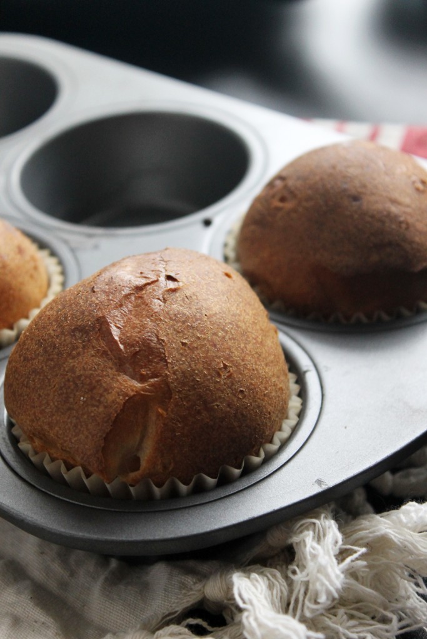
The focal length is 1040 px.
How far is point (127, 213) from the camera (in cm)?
36.2
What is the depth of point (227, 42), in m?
0.469
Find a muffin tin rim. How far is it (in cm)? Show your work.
Pixel: (142, 108)
Edges: (5, 178), (265, 147)
Size in pixels = sqrt((265 - 5)^2 + (178 - 147)^2) = 262 px
Actual size ≈ 8.2 cm
Depth = focal length * actual size / size in pixels = 1040 * 8.2 / 262 = 32.5 cm
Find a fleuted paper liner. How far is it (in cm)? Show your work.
Pixel: (170, 485)
Edges: (39, 470), (288, 439)
Size in pixels = sqrt((288 - 39)^2 + (470 - 439)^2) = 251 px
Actual size ≈ 5.3 cm
Depth = focal length * actual size / size in pixels = 1040 * 5.3 / 251 = 22.0 cm
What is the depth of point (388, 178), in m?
0.257
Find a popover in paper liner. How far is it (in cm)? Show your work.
Pixel: (150, 371)
Edges: (4, 389), (283, 356)
Size in pixels = sqrt((283 - 4)^2 + (389 - 356)^2) = 281 px
Actual size ≈ 5.9 cm
Depth = focal length * actual size / size in pixels = 1040 * 5.9 / 281 = 21.8 cm
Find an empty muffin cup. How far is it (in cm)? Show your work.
Pixel: (134, 168)
Edges: (20, 184), (247, 155)
Size in pixels = sqrt((247 - 20)^2 + (184 - 155)^2) = 229 px
Actual size ≈ 7.8 cm
Depth = focal length * actual size / size in pixels = 1040 * 7.8 / 229 = 35.4 cm
